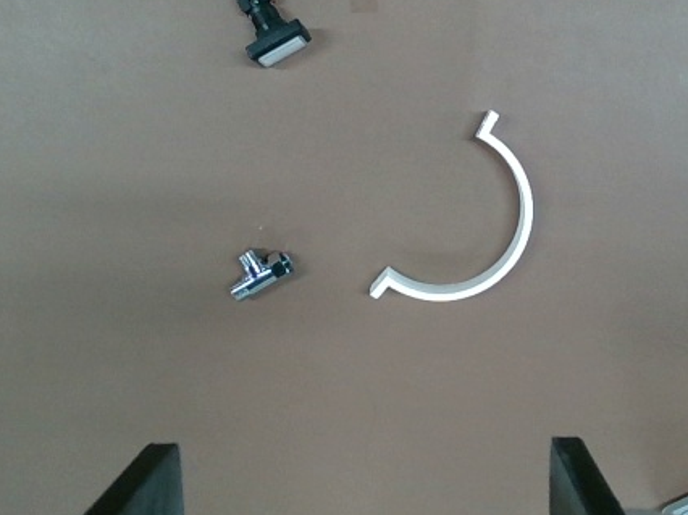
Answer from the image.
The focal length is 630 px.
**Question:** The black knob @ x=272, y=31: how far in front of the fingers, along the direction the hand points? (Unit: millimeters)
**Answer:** The black knob @ x=272, y=31: 365 mm.

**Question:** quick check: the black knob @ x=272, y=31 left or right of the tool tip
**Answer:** Left, judging by the image.

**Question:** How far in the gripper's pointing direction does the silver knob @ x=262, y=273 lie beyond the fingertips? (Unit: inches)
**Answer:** The silver knob @ x=262, y=273: 15.3 in.

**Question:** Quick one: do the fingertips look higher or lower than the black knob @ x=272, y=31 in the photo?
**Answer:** The fingertips are lower in the photo.

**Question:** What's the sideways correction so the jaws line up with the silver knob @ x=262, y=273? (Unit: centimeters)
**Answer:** Close to 12.0 cm to the left.

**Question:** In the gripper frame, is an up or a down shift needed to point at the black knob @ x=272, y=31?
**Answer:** The gripper should go up.

